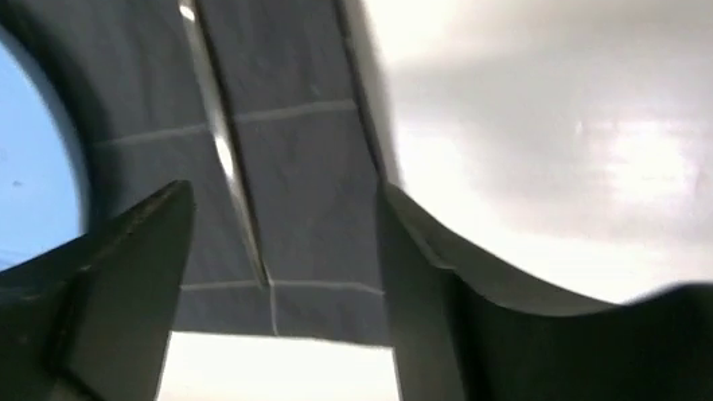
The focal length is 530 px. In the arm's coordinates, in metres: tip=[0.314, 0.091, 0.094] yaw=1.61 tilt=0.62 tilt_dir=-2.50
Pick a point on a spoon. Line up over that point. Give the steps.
Spoon: pixel (198, 37)
Where the gripper would land: (359, 113)
Gap right in the picture ≈ -0.072 m
Gap up in the picture ≈ 0.026 m
Picture right, in the arm's axes = (cos(yaw), sin(yaw)) = (cos(1.61), sin(1.61)) = (-0.039, 0.999)
Picture up, in the arm's axes = (-sin(yaw), cos(yaw)) = (-0.999, -0.039)
Move = gap right × picture right + gap up × picture up = -0.072 × (-0.039, 0.999) + 0.026 × (-0.999, -0.039) = (-0.023, -0.073) m
Target = tip + move = (0.314, 0.091) + (-0.023, -0.073) = (0.291, 0.018) m
Length of the move = √((-0.023)² + (-0.073)²) = 0.077 m
Already lined up (within 0.02 m)? 0.077 ≥ 0.02, so no
